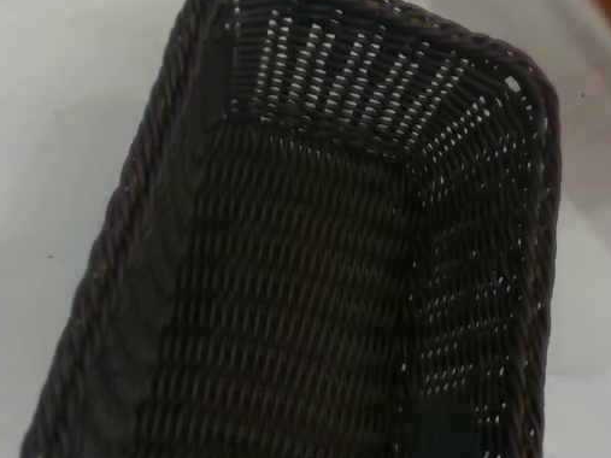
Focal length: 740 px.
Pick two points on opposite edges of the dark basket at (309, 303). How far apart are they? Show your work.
True span ≈ 21.0 cm
Edges: (86, 270), (551, 301)
Apparent span = √((551 − 86)² + (301 − 270)²) = 466 px
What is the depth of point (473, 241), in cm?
40.3
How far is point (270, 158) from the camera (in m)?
0.44
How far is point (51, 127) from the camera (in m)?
0.43
